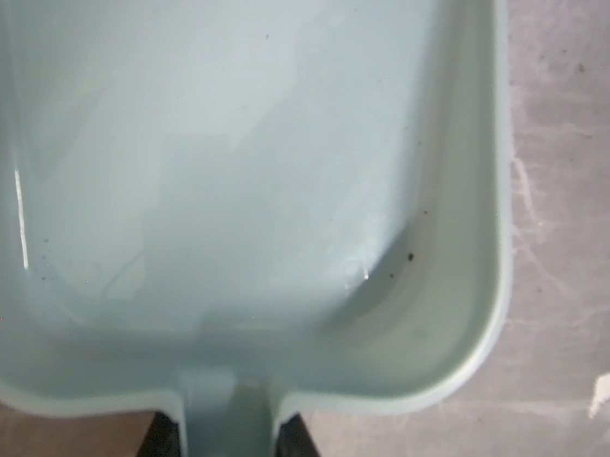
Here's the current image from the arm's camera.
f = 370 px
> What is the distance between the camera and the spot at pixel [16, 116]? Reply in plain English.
It's about 7.8 cm away.
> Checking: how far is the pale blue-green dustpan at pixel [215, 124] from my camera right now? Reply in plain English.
Looks like 9.1 cm.
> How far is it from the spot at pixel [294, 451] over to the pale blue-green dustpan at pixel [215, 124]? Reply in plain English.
My estimate is 7.2 cm.
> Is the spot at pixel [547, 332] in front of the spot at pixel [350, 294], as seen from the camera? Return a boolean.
False
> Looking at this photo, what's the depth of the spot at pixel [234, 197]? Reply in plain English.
Around 9.5 cm.
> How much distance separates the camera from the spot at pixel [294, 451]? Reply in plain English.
8.1 cm.
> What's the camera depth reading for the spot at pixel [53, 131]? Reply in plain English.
8.1 cm, roughly.
